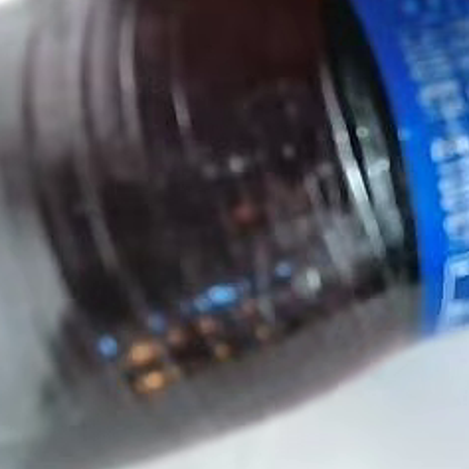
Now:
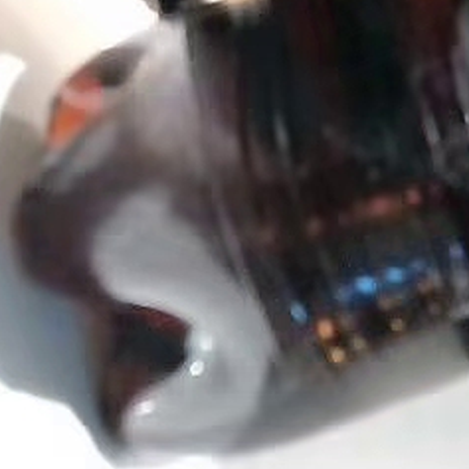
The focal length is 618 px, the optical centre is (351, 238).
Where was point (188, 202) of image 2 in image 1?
out of view
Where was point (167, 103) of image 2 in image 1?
out of view
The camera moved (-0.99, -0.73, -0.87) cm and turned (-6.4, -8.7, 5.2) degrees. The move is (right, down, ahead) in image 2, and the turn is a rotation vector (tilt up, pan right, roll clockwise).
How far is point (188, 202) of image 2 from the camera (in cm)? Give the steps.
In image 1: out of view, so can't triangulate
Estimated depth ≈ 9.0 cm
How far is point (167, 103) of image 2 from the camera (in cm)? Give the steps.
In image 1: out of view, so can't triangulate
Estimated depth ≈ 9.2 cm
